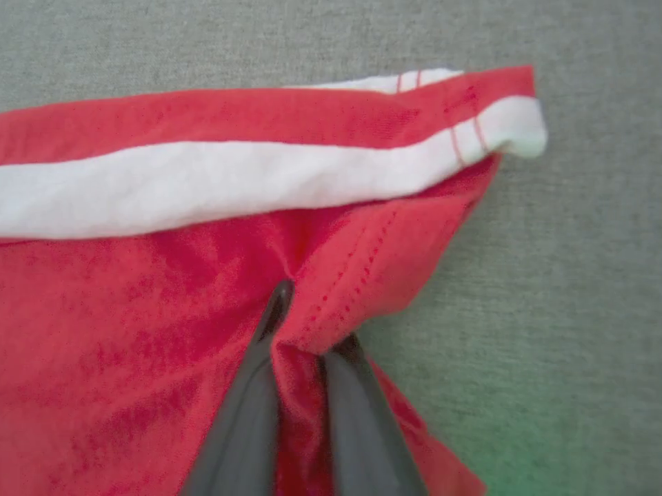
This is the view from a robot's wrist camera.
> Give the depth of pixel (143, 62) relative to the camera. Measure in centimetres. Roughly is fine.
around 12 centimetres
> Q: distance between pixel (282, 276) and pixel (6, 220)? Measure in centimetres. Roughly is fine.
around 9 centimetres
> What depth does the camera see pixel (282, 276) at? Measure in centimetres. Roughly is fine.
around 10 centimetres
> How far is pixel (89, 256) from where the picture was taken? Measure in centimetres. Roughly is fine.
around 10 centimetres
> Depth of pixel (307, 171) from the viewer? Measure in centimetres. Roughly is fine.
around 8 centimetres
